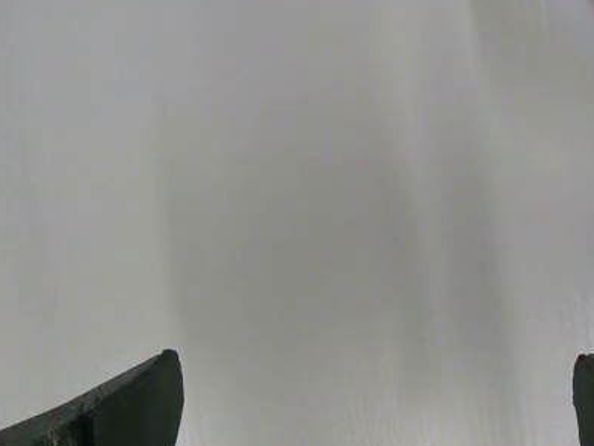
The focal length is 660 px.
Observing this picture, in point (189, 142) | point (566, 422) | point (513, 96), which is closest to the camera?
point (566, 422)

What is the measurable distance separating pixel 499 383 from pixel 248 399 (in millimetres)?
121

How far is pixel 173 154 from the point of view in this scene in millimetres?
348

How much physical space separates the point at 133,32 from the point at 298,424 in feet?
0.717

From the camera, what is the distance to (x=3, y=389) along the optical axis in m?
0.362

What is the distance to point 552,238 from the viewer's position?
0.284m

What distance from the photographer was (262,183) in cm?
33.1

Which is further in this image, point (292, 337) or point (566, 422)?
point (292, 337)

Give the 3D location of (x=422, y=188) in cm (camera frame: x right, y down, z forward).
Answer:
(5.9, -1.6, 30.6)

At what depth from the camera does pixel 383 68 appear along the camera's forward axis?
0.319 metres

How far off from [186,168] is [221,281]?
61 mm

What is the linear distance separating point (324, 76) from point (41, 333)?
0.649 feet

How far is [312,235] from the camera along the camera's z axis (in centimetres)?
32.0

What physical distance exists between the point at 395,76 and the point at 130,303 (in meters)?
0.174

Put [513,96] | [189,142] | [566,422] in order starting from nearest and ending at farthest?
[566,422]
[513,96]
[189,142]

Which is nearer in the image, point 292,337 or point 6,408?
point 292,337

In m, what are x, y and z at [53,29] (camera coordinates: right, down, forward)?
(-0.128, -0.102, 0.379)

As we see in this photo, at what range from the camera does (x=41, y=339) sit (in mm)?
359

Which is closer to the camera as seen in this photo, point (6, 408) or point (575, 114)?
point (575, 114)

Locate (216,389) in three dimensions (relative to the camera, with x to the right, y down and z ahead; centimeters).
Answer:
(-3.9, 8.2, 32.5)

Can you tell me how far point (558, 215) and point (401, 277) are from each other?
7.7 centimetres

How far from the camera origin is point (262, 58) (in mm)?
340

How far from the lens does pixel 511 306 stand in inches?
11.24
